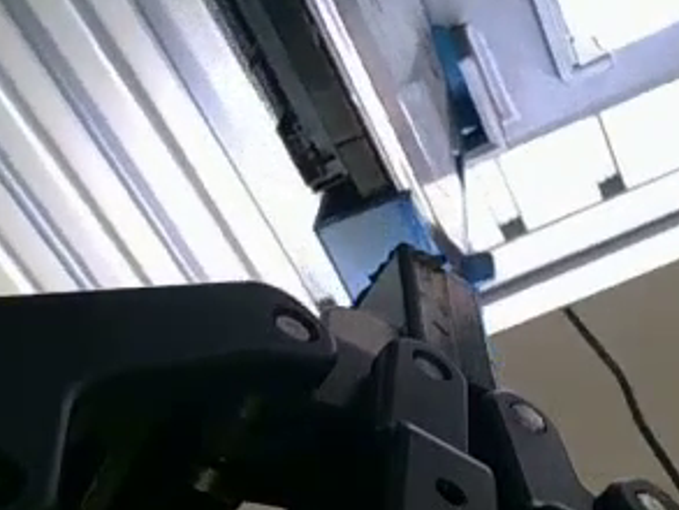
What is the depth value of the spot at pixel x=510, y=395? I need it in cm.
11.9 cm
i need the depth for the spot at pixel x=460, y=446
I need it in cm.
10.1 cm
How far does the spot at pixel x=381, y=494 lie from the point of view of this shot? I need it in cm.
8.5 cm
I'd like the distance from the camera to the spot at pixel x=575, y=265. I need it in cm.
35.5 cm
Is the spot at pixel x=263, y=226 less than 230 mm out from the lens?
No
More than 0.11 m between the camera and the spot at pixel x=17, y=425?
No
